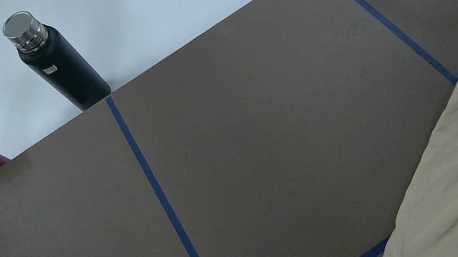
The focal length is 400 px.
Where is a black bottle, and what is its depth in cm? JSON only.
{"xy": [43, 48], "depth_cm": 60.6}
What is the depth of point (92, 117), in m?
0.629
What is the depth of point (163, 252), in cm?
51.4
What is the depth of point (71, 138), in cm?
62.2
